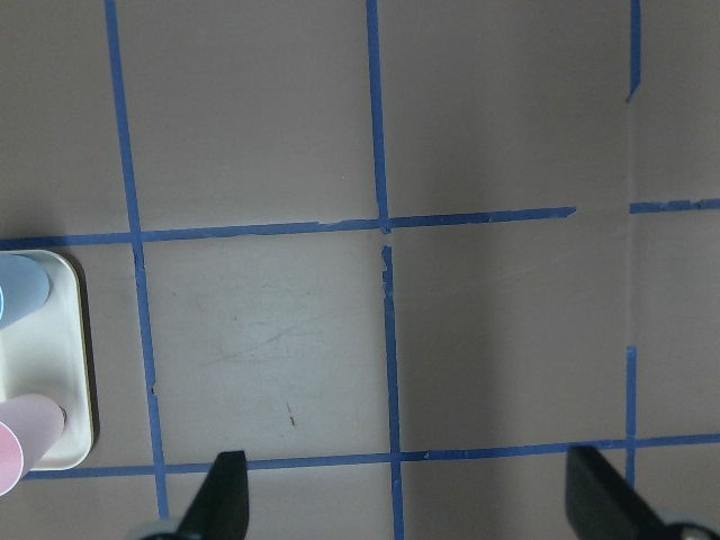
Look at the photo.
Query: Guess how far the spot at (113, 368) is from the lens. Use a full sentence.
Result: The spot at (113, 368) lies at roughly 20.4 in from the camera.
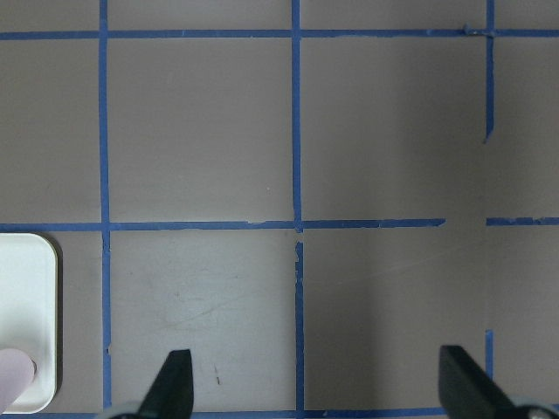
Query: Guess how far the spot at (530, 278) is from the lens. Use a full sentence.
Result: The spot at (530, 278) lies at roughly 20.2 in from the camera.
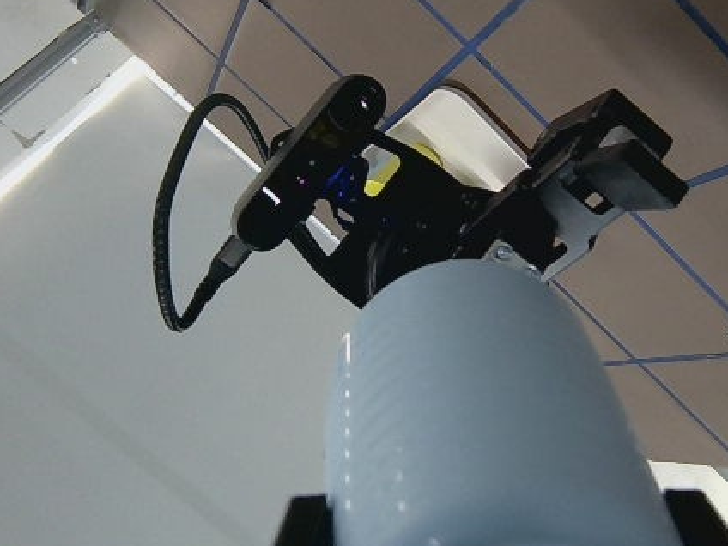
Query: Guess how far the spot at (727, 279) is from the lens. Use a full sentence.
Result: The spot at (727, 279) lies at roughly 32.1 in from the camera.
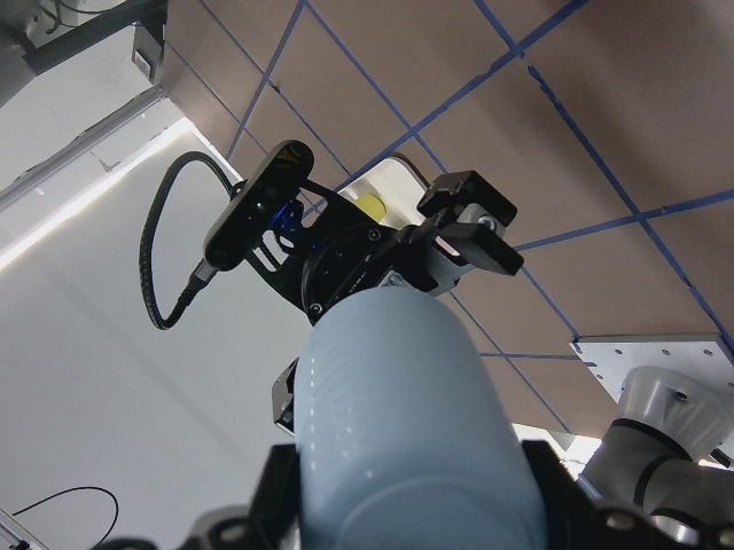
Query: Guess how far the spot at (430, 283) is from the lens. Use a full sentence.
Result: The spot at (430, 283) lies at roughly 10.6 in from the camera.
